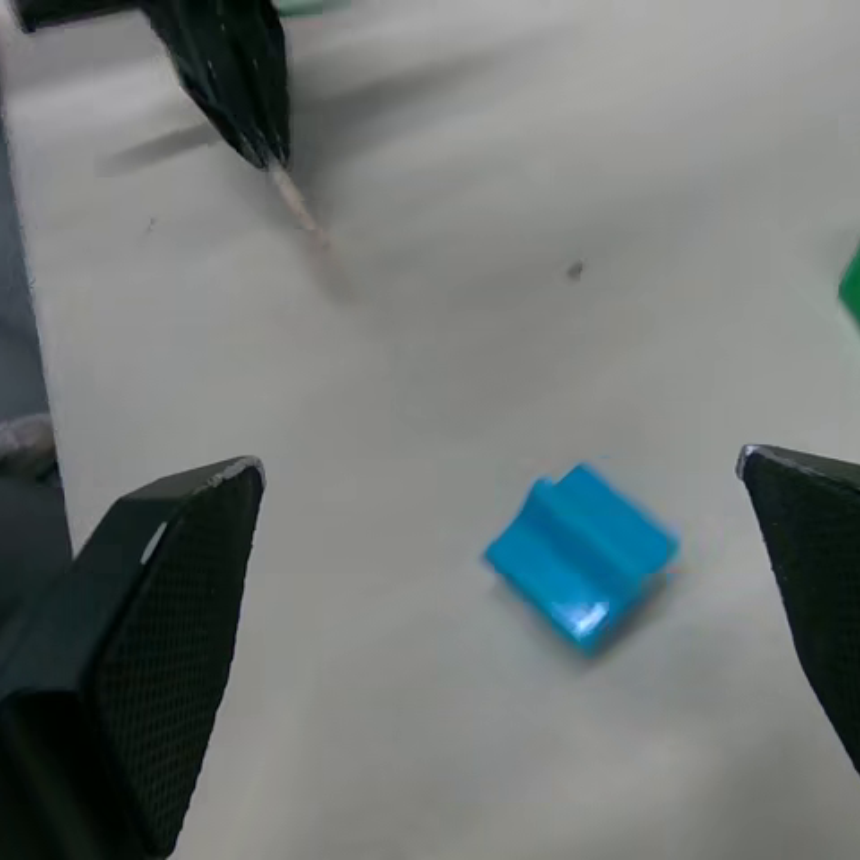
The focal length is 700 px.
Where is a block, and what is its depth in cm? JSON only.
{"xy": [584, 556], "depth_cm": 14.9}
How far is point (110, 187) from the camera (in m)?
0.27
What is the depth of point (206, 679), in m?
0.08
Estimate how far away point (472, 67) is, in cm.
28.7
